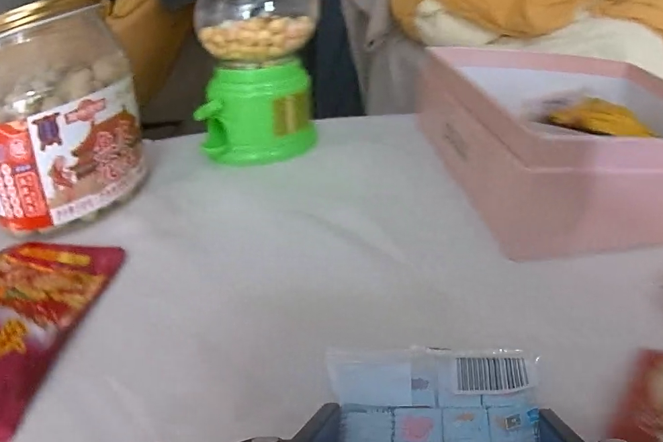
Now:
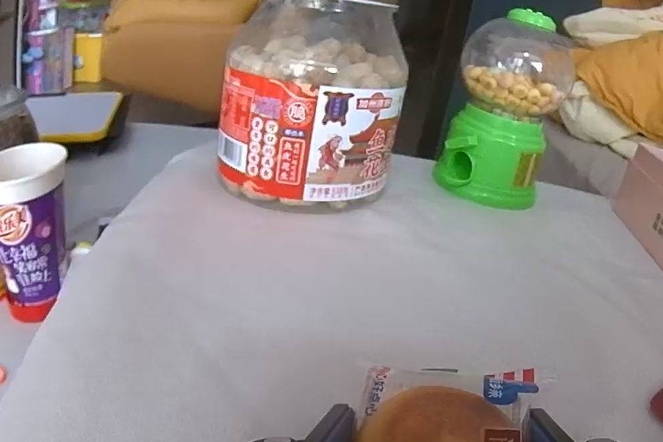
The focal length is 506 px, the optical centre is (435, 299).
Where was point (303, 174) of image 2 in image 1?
[45, 202]
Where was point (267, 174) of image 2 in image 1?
[19, 213]
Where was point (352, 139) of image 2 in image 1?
[74, 153]
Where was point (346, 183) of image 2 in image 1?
[87, 195]
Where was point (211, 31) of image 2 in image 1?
hidden
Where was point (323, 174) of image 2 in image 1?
[61, 195]
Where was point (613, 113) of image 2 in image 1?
[471, 20]
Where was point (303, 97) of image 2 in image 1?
[16, 133]
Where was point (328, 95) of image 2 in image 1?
[36, 123]
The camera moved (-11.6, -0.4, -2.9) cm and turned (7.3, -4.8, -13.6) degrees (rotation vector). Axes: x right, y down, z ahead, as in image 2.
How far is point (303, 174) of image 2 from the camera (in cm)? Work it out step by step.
Same point in image 1: (45, 202)
Lens distortion: too large to triangulate
Depth by eye: about 28.1 cm
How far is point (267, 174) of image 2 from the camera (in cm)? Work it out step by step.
Same point in image 1: (19, 213)
Lens distortion: too large to triangulate
Depth by eye: about 28.0 cm
